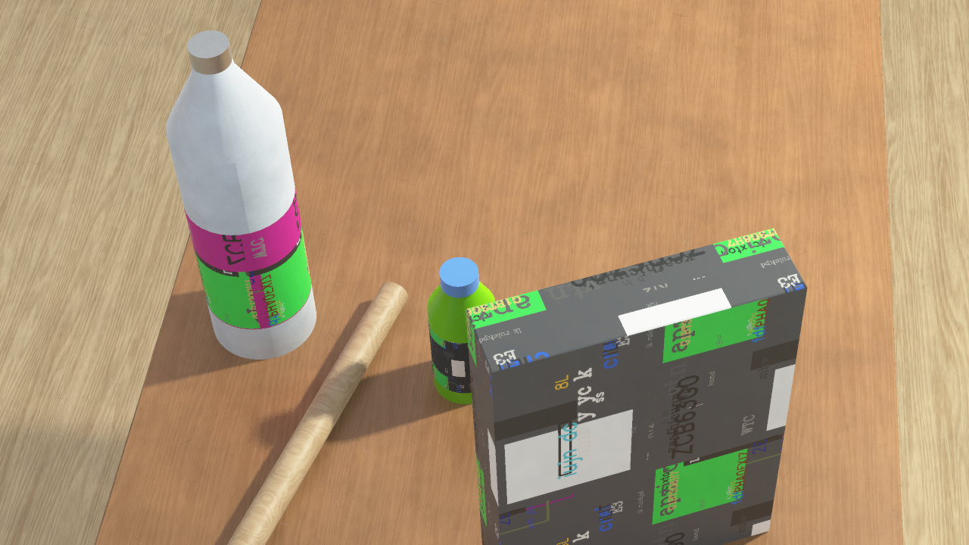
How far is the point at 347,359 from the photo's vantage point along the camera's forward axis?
142.9 centimetres

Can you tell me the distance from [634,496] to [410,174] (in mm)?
469

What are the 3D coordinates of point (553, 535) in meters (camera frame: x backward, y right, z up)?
(-1.247, 0.049, -0.187)

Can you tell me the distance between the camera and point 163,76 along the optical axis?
310.1 centimetres

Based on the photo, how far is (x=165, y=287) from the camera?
277.8cm

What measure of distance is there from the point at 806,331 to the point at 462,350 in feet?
0.98

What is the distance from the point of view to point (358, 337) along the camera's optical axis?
1445mm

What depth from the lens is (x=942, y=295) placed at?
8.888 feet

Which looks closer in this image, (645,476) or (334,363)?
(645,476)

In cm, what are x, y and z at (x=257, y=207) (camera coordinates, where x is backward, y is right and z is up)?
(-133.2, -17.3, 5.0)

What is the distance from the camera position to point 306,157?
5.311ft

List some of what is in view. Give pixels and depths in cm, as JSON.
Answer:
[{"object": "bottle", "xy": [241, 204], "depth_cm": 132.4}]

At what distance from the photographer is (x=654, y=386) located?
3.772ft

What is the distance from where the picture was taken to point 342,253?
5.052 ft

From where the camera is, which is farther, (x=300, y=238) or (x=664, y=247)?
(x=664, y=247)

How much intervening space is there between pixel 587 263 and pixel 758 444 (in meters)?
0.33

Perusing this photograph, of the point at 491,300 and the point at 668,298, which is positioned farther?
the point at 491,300

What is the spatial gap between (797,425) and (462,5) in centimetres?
58.8
